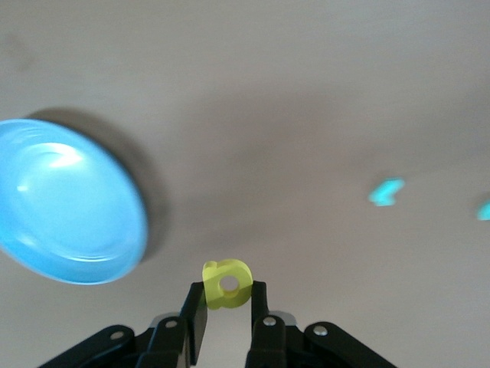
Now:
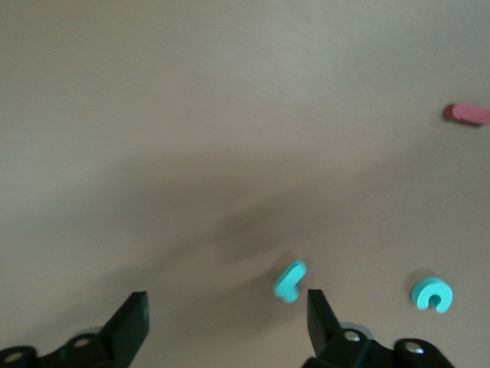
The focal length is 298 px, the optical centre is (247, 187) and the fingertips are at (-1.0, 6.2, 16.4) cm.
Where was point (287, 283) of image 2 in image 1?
[381, 193]
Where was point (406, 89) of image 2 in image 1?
out of view
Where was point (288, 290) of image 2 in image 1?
[382, 198]
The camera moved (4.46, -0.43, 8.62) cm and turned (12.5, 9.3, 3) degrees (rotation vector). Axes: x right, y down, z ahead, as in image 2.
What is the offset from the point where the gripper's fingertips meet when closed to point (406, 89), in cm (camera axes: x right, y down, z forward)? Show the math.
In image 1: out of view, so can't triangulate
Estimated depth ≈ 17.9 cm
Right of the camera ≈ 9.7 cm
Down from the camera ≈ -6.0 cm
Offset = (right, down, depth) - fingertips = (9.7, -6.0, 17.9) - (-1.0, 6.2, 16.4) = (10.7, -12.2, 1.5) cm
Between the fingers? no
